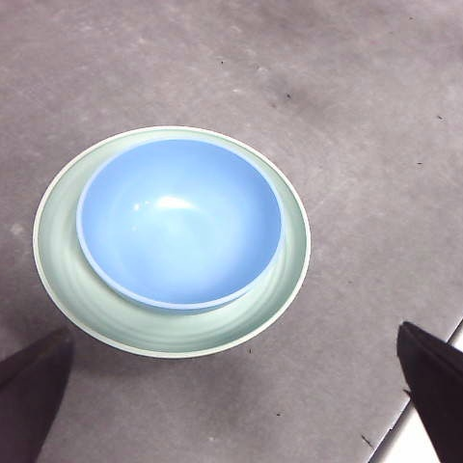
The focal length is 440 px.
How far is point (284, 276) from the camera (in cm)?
28.3
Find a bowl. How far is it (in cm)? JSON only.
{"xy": [179, 220], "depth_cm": 34.0}
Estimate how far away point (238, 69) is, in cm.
46.6
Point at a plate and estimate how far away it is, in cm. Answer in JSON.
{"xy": [87, 300], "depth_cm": 25.6}
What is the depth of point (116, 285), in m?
0.26
